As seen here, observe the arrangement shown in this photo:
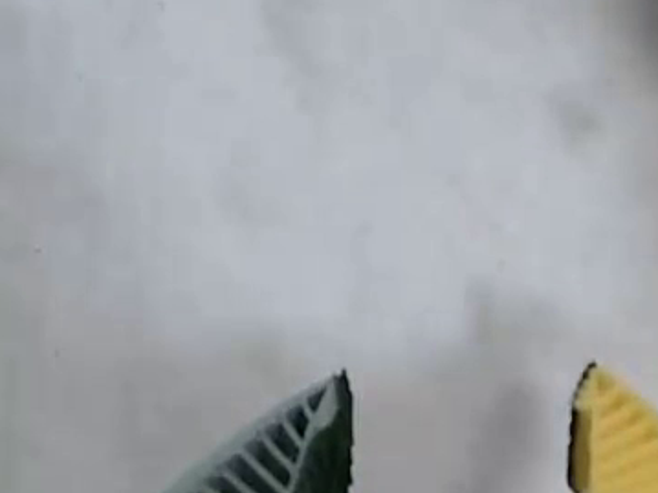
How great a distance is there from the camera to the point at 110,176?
0.531ft

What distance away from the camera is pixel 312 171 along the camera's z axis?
0.153m

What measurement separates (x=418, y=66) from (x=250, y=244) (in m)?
0.045

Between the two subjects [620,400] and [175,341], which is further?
[175,341]

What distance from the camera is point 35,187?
0.540ft

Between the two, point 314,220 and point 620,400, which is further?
point 314,220

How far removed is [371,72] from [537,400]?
0.067 meters

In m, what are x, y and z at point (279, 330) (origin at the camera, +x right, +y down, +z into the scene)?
(-0.009, 0.015, 0.149)

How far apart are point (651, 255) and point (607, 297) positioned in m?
0.010

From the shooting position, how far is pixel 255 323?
0.150 meters

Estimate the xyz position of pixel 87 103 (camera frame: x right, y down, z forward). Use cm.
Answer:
(-4.6, -2.8, 16.6)

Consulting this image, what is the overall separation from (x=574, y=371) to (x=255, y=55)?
0.083m

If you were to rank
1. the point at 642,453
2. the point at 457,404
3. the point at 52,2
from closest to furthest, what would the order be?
the point at 642,453 < the point at 457,404 < the point at 52,2

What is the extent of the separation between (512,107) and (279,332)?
0.191 ft

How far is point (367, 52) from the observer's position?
0.155m

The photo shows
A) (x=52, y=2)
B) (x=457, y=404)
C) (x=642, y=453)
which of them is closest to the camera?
(x=642, y=453)

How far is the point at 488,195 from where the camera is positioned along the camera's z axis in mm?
145

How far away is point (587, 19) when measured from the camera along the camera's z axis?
0.147 m

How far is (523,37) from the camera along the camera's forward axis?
14.9 centimetres

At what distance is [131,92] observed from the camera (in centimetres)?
16.4

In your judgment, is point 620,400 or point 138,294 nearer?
point 620,400

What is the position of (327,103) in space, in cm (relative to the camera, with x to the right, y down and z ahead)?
(0.0, -2.7, 15.5)

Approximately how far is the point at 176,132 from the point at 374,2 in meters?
0.045
